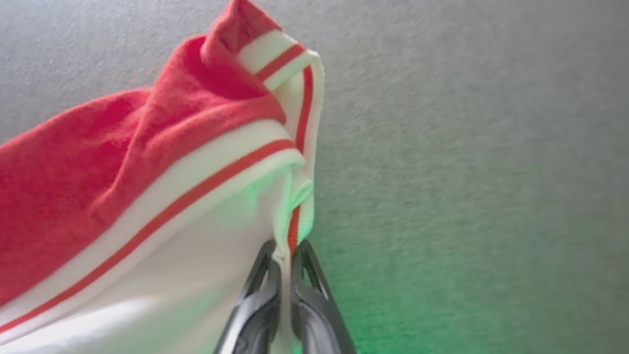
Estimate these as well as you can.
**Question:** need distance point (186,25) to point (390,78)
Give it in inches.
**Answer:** 4.4 inches.

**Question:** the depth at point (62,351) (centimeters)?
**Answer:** 9.0 centimeters.

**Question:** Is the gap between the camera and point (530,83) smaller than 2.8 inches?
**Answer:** No.

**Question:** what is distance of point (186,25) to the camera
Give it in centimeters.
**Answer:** 16.8 centimeters.

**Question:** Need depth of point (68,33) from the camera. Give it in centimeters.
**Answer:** 17.1 centimeters.

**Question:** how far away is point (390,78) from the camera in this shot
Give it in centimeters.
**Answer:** 15.2 centimeters.

